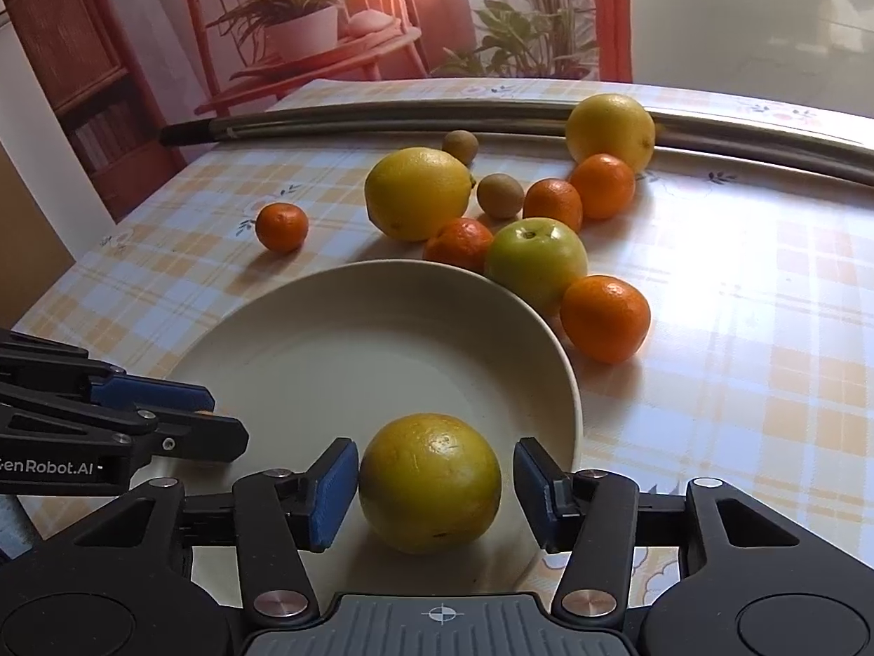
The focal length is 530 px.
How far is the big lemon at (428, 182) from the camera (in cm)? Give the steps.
Actual size ≈ 6.2 cm
Edge pixels: (372, 223), (460, 160)
Size in pixels = √((460 − 372)² + (223 − 160)²) = 108 px
Depth = focal length × actual size ÷ size in pixels = 530 × 6.2 ÷ 108 = 30.4 cm
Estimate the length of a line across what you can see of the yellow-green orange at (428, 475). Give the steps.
Actual size ≈ 3.8 cm
Edge pixels: (415, 413), (444, 549)
Size in pixels = √((444 − 415)² + (549 − 413)²) = 139 px
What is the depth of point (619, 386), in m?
0.211
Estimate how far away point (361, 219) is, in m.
0.349
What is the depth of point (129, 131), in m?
0.857
